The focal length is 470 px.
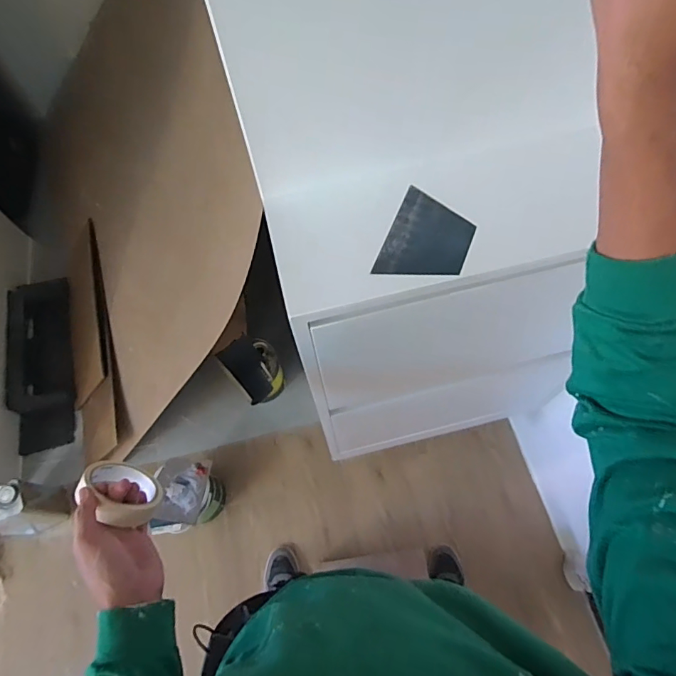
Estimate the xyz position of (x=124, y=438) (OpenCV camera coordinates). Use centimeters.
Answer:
(-64.7, 30.6, 143.3)

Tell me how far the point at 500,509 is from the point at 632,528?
1.289 meters

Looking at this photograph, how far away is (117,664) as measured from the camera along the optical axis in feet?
1.403

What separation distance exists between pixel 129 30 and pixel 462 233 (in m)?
1.438

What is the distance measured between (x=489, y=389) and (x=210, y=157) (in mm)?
1016

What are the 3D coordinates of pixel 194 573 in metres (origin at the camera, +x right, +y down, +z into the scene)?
(-0.429, 0.703, 1.412)

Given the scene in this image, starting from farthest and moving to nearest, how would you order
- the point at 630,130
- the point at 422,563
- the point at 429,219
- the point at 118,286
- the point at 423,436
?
the point at 118,286, the point at 423,436, the point at 422,563, the point at 429,219, the point at 630,130

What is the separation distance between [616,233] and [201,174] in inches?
47.44

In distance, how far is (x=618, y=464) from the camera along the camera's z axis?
0.324m

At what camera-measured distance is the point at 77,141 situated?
5.727 ft

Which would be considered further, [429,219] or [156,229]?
[156,229]

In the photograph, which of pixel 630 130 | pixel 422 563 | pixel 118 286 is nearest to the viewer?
pixel 630 130

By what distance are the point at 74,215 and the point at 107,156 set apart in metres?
0.277

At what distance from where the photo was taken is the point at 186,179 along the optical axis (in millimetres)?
1331

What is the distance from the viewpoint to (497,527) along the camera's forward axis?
1436 millimetres

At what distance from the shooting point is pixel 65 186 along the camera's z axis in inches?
70.78

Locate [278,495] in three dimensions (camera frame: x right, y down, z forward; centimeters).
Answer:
(-19.0, 50.5, 151.3)

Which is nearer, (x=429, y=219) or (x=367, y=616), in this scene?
(x=367, y=616)

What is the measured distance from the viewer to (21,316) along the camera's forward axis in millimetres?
1702

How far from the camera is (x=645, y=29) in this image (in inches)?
7.95

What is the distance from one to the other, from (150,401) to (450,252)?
1.071 meters

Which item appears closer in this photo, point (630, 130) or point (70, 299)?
point (630, 130)

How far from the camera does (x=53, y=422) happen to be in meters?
1.663
